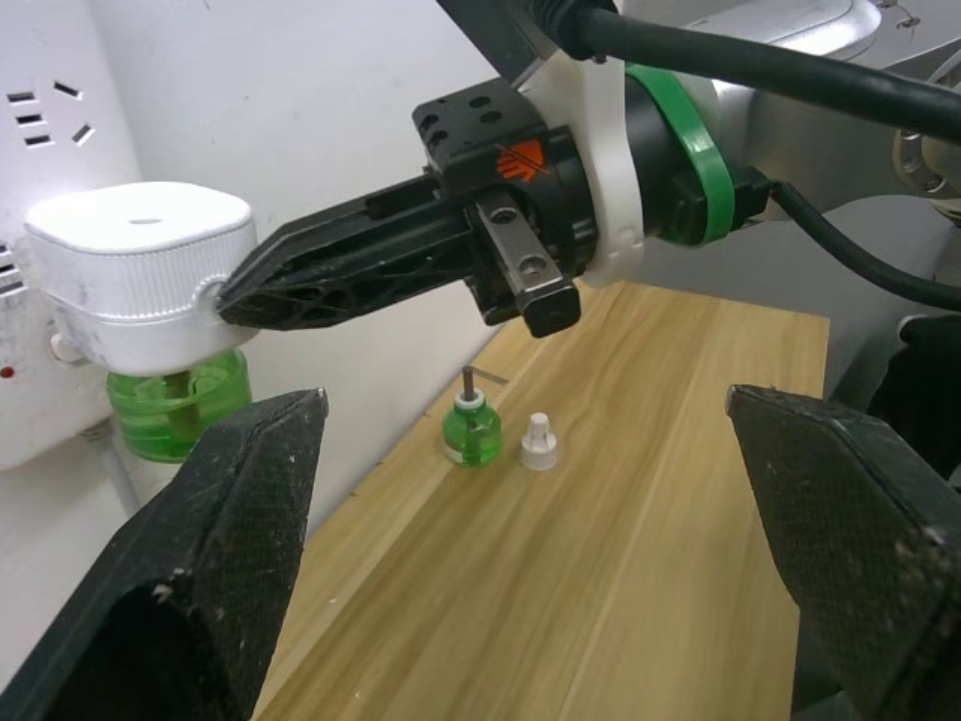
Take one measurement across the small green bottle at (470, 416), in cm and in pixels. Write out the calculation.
Real span ~ 4.0 cm
Endpoints: (445, 416), (499, 416)
Span in pixels = 499 - 445 = 54 px
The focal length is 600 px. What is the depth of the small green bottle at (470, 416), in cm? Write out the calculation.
Distance from the camera = focal length * real span / span in pixels = 600 * 4.0 / 54 = 44.4 cm
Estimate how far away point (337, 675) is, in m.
0.319
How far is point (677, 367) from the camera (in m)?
0.534
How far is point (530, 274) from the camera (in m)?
0.133
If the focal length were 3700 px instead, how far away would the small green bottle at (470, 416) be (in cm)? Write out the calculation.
Distance from the camera = focal length * real span / span in pixels = 3700 * 4.0 / 54 = 274.1 cm
